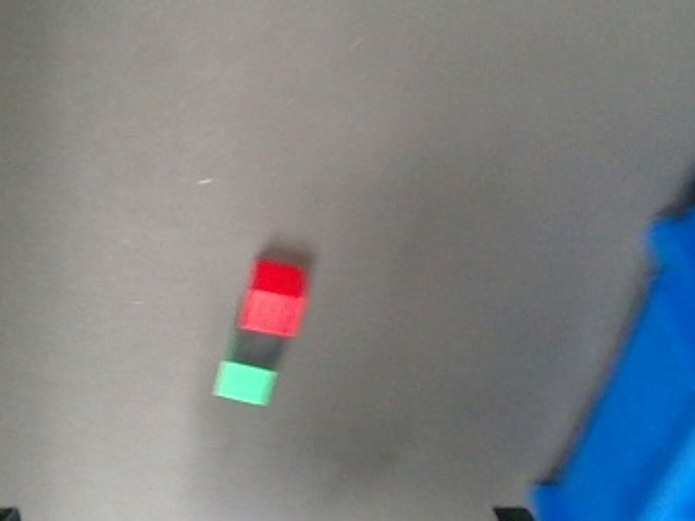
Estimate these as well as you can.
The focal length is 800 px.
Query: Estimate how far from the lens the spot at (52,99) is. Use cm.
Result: 47.6
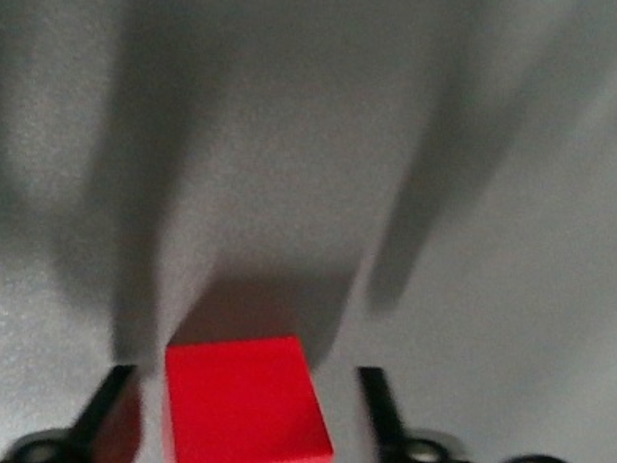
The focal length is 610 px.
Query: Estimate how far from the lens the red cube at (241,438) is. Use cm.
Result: 13.8
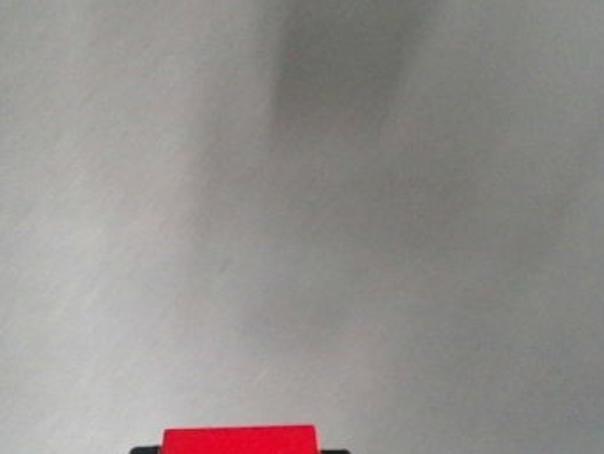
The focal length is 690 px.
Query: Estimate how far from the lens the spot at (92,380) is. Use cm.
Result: 28.0
